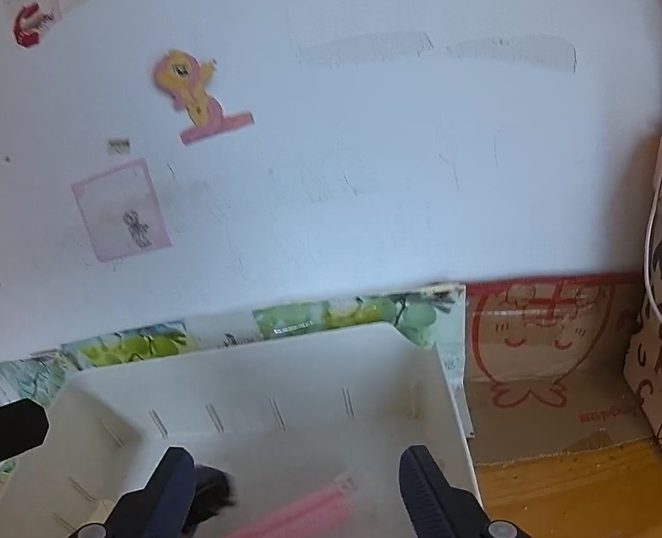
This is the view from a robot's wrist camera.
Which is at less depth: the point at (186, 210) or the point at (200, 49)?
point at (200, 49)

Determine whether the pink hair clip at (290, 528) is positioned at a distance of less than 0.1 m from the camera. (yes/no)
No.

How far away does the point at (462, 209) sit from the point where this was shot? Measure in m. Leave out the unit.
0.251

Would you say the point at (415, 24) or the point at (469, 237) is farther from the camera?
point at (469, 237)

